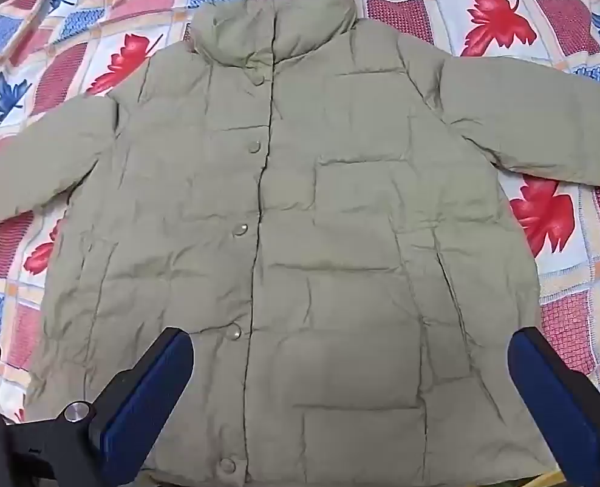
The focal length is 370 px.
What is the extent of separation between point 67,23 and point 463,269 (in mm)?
826

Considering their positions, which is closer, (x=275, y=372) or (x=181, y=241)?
(x=275, y=372)

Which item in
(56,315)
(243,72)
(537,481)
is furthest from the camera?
(243,72)

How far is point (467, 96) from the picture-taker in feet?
1.20

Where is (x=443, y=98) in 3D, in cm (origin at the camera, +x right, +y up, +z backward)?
(15.9, 16.4, -37.4)

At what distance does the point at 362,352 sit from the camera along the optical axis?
31.1 cm

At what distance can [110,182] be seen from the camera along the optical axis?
1.408 feet

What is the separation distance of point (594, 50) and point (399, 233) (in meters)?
0.43

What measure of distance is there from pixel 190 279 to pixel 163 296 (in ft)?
0.12

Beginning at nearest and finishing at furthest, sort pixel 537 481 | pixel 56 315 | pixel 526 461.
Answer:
pixel 526 461 → pixel 537 481 → pixel 56 315

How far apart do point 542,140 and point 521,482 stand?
1.239ft

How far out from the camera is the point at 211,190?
0.40 m

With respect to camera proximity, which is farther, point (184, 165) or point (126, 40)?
point (126, 40)

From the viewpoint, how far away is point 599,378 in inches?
9.86

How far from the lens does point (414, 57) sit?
0.40 m

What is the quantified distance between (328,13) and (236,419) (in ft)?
1.55

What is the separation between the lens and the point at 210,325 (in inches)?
13.36

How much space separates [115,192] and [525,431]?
51.0 cm

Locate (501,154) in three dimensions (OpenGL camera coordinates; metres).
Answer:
(0.209, 0.093, -0.341)

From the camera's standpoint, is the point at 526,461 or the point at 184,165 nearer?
the point at 526,461

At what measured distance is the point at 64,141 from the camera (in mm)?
451

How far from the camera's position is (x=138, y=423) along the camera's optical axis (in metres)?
0.08

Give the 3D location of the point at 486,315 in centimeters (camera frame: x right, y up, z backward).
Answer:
(16.9, -6.8, -30.7)
